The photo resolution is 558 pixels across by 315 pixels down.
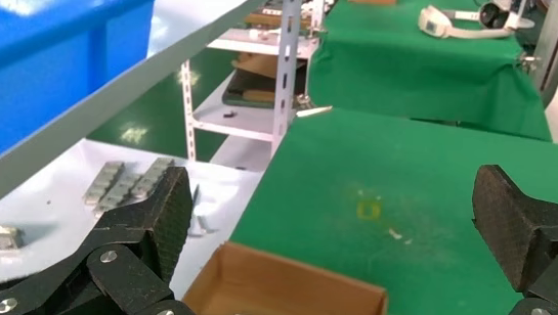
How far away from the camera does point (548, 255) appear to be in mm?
113

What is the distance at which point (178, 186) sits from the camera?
0.145 metres

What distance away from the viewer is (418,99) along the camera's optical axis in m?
1.288

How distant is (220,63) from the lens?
9.886ft

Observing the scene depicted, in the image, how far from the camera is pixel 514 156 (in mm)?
738

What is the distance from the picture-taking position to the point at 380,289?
433mm

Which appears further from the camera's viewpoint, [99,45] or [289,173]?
[289,173]

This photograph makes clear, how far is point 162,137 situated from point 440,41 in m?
1.450

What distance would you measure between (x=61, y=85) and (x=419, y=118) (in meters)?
1.221

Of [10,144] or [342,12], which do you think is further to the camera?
[342,12]

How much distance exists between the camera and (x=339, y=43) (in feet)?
4.107

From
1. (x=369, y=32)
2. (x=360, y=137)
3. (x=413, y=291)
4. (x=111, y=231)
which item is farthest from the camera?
(x=369, y=32)

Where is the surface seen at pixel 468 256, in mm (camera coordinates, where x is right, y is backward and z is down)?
(237, -547, 124)

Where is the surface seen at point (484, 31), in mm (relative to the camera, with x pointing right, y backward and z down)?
(601, -1262, -370)

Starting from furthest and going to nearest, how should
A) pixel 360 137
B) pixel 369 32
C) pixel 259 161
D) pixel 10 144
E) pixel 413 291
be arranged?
pixel 259 161 > pixel 369 32 > pixel 360 137 > pixel 413 291 > pixel 10 144

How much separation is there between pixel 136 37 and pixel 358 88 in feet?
3.554

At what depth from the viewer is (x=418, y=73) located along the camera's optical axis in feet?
4.096

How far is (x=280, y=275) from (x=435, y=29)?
1047mm

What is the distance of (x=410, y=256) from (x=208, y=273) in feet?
0.810

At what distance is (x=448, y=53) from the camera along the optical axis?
1200 mm

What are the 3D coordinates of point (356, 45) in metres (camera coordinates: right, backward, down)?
(0.221, -1.243, -0.317)

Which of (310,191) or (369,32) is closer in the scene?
(310,191)

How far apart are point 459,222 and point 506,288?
0.114 meters
